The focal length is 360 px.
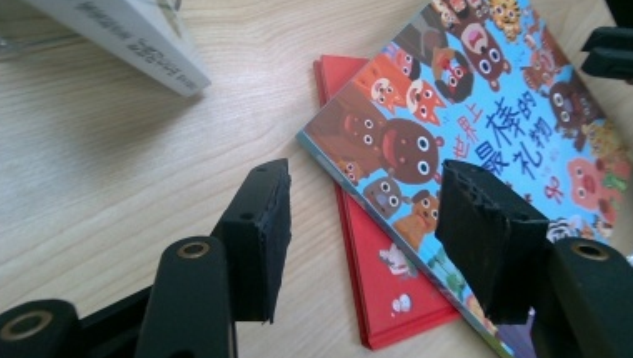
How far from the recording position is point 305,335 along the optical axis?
193 millimetres

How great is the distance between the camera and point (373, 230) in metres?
0.212

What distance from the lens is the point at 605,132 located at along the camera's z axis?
33.6 centimetres

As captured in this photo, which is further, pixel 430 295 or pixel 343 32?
pixel 343 32

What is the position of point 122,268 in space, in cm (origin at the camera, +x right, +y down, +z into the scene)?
(-8.7, 4.0, 16.4)

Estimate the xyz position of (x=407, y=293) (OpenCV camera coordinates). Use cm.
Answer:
(5.5, 6.9, 21.4)

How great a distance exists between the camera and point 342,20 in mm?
248

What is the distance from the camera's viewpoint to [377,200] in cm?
20.5

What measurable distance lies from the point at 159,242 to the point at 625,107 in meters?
0.509

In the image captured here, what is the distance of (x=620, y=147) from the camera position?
1.127ft

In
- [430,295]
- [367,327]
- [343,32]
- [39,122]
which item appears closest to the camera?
[39,122]

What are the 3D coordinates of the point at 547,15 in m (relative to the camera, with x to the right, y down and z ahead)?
(0.244, -0.173, 0.372)

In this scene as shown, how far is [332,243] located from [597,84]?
379mm

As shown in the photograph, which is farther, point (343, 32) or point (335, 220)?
point (343, 32)

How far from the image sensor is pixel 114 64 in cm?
17.9

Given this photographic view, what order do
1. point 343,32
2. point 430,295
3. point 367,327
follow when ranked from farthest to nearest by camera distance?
point 343,32 → point 430,295 → point 367,327

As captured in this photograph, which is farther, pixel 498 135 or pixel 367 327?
pixel 498 135

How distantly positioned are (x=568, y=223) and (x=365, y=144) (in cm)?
19.7

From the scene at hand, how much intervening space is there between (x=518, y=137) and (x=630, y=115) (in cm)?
25.4

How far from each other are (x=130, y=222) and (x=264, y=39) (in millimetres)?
127

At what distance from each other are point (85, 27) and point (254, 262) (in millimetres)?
76

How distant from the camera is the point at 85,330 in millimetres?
63

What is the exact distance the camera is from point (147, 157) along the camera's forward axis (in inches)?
6.99
